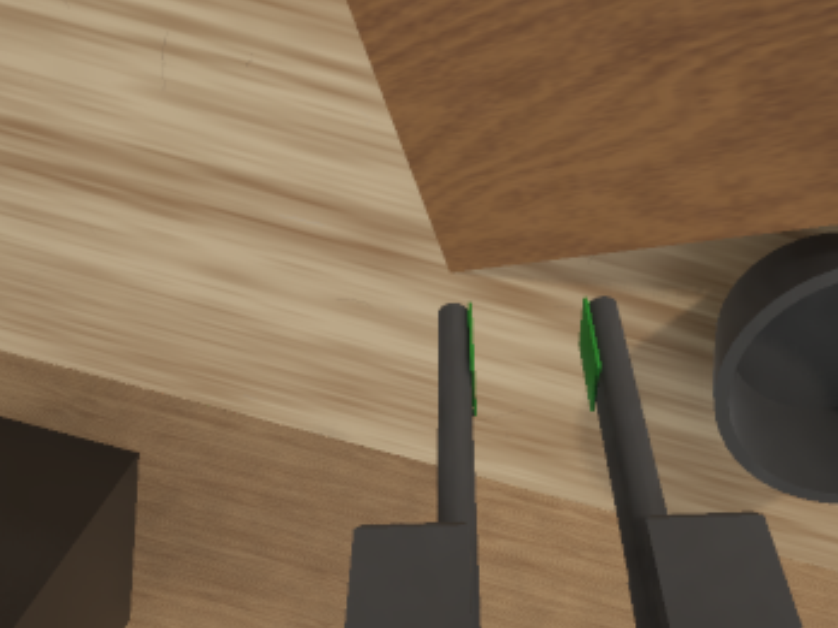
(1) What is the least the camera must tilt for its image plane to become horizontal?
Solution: 32 deg.
